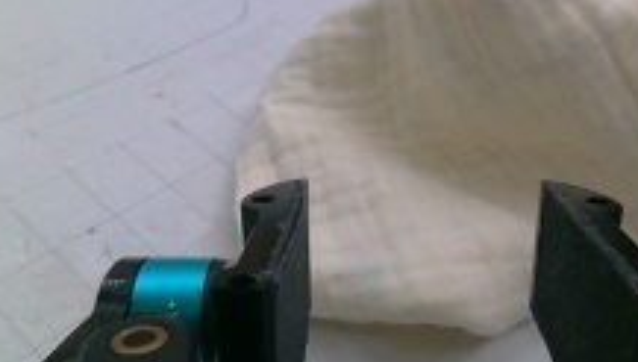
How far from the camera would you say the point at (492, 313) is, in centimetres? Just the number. 16
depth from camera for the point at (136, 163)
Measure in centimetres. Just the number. 21
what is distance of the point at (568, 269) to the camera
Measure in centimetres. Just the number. 9
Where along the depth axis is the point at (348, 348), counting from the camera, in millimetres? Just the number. 167
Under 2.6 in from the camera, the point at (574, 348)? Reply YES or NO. NO.
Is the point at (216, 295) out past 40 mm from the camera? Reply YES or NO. YES.
